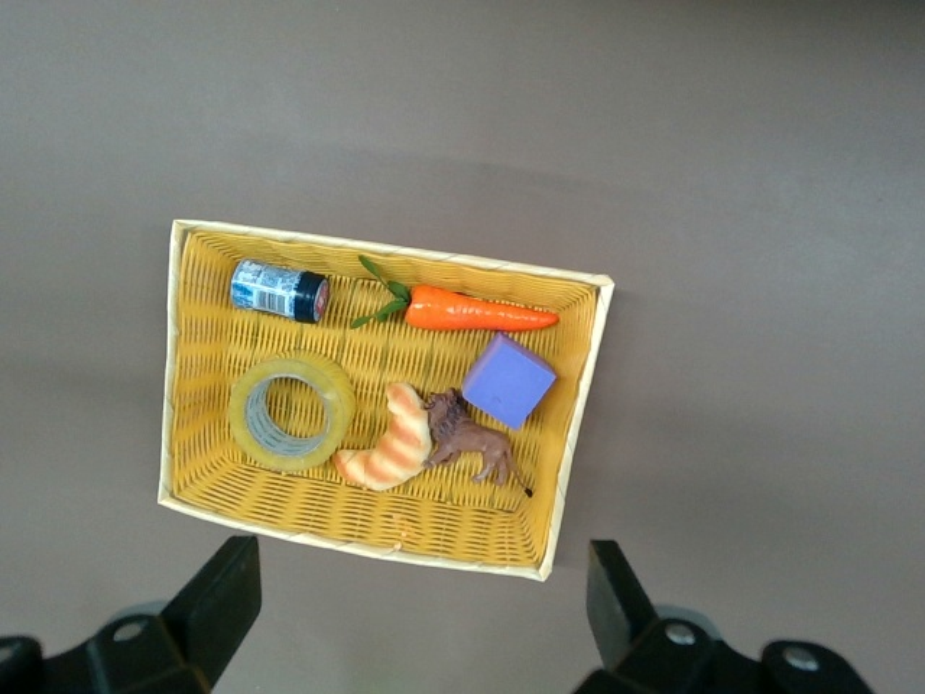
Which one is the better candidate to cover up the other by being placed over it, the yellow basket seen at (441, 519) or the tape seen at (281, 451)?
the yellow basket
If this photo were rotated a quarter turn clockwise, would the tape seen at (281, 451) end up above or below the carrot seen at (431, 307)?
above
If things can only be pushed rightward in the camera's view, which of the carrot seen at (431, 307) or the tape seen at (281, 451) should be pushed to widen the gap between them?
the carrot
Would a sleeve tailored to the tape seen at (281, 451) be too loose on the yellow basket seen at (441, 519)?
no
